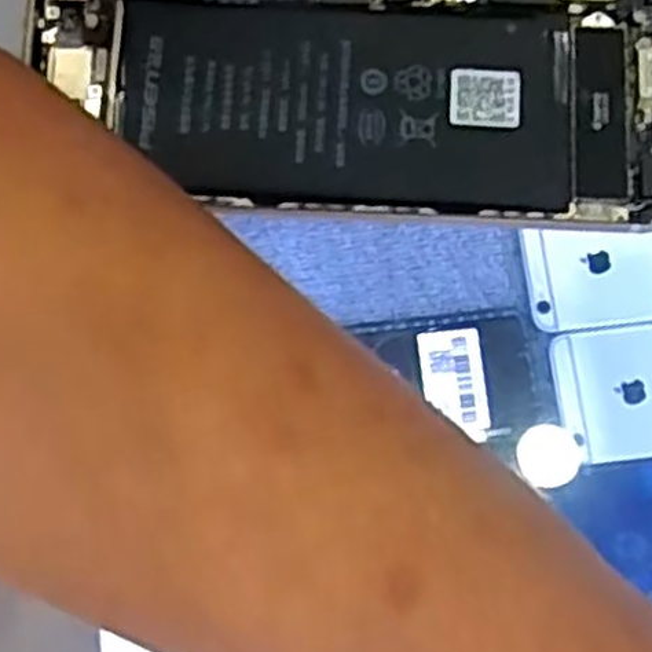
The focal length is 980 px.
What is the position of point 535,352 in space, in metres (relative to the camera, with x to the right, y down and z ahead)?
(0.106, 0.013, 0.500)

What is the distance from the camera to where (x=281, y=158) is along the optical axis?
22.8cm

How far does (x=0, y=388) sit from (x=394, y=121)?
0.380 ft

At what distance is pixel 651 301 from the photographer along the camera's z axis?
503 millimetres

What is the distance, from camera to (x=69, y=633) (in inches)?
42.26

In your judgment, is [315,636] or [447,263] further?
[447,263]

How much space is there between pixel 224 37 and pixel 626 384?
0.33 meters

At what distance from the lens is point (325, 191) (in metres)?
0.23

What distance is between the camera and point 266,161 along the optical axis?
0.749 feet

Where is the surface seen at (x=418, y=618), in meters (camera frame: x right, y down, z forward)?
(0.014, 0.046, 0.157)

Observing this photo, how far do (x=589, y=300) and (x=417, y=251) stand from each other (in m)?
0.09

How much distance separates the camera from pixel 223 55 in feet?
0.76

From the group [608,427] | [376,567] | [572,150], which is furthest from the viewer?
[608,427]

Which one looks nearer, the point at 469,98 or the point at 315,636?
the point at 315,636

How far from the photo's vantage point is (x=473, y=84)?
9.08 inches

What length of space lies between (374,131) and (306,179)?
0.79 inches

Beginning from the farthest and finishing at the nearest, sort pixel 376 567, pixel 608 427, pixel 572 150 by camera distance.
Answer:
pixel 608 427
pixel 572 150
pixel 376 567

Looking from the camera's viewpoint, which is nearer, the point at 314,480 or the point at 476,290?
the point at 314,480

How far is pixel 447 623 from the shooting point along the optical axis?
158mm

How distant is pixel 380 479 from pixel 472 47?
0.383 ft

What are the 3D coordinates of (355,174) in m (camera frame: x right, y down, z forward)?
(0.007, -0.036, 0.228)

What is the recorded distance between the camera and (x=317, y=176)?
228 mm
